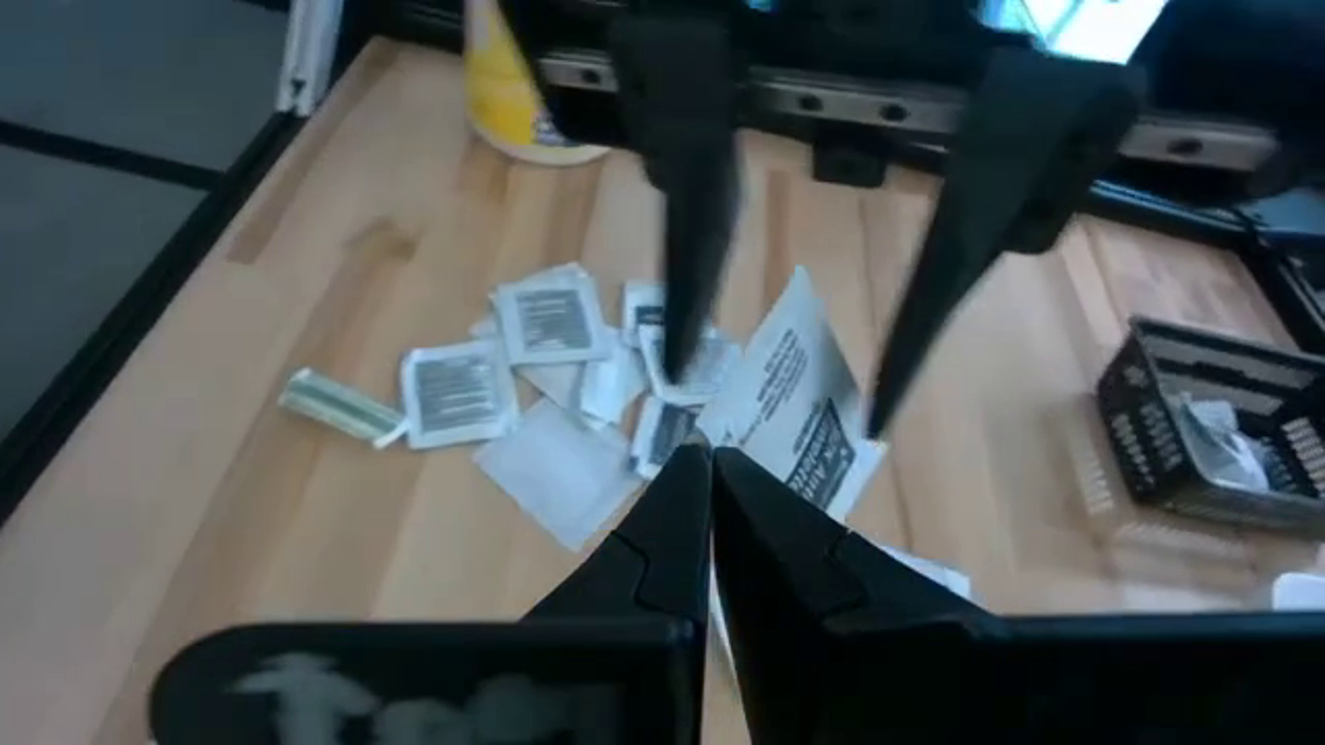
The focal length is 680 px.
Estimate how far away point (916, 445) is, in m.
0.369
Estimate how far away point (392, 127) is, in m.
0.432
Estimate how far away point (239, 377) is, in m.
0.306
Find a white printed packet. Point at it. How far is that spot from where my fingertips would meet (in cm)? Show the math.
Where the fingertips would meet: at (724, 482), depth ≈ 10.9 cm
White printed packet: at (458, 383), depth ≈ 32.8 cm
Ahead = object depth - fingertip depth = 32.8 - 10.9 = 21.9 cm
Right of the fingertips ≈ -10.8 cm
Down from the fingertips ≈ -1.1 cm
Distance = √(ahead² + right² + down²) = √(21.9² + (-10.8)² + (-1.1)²) = 24.4 cm
